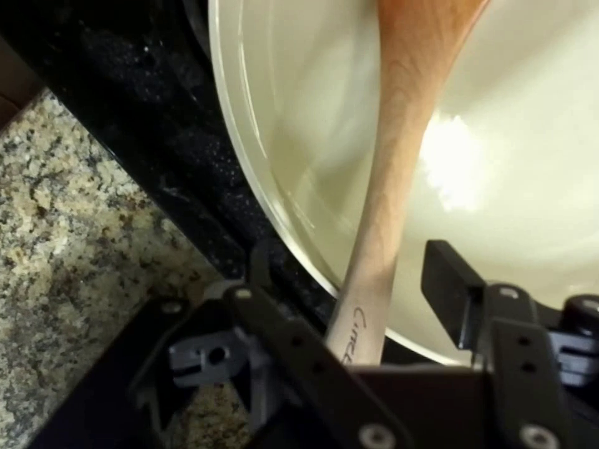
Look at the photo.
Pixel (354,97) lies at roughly 216 mm from the camera.
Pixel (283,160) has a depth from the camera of 193 mm.
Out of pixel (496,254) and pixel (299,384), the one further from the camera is pixel (496,254).
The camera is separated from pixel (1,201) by 286 mm.
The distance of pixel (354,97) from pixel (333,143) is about 24 mm.
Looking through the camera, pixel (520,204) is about 230 mm away.
